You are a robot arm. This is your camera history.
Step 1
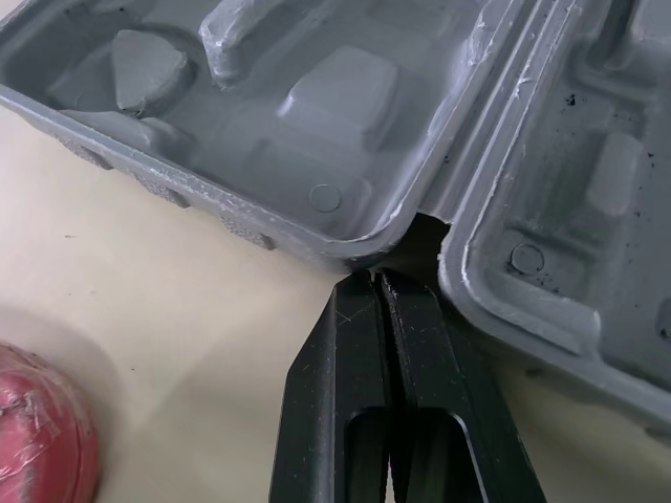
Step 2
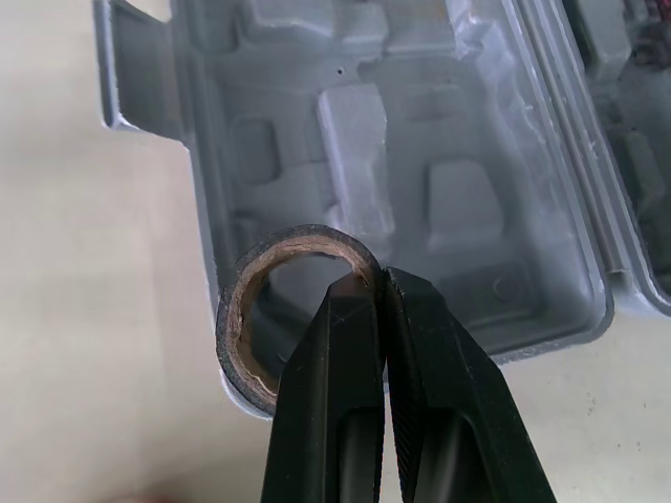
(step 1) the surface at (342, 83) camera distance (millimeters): 111
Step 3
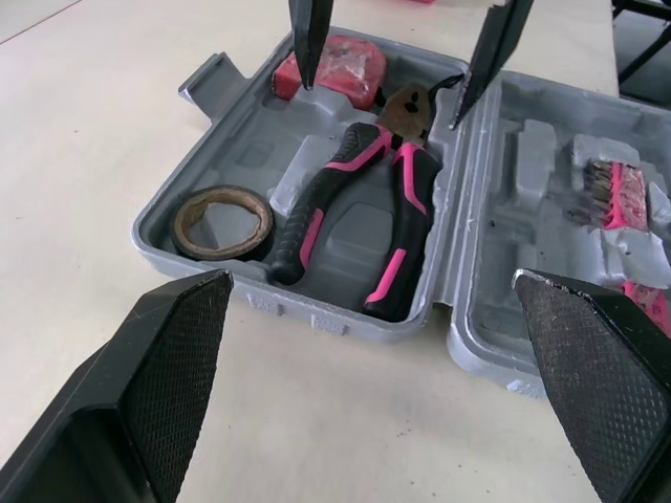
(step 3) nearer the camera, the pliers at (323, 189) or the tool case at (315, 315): tool case
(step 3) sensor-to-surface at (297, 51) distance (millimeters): 196
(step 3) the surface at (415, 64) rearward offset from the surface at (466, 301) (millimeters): 112
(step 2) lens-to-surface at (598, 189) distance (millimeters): 135
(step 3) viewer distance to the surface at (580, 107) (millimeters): 249
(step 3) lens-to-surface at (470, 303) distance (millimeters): 150
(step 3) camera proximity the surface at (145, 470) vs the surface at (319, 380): surface at (145, 470)
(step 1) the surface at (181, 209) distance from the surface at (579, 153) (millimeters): 100
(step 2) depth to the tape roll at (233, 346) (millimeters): 87
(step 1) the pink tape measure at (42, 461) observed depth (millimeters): 78
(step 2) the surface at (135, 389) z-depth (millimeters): 118
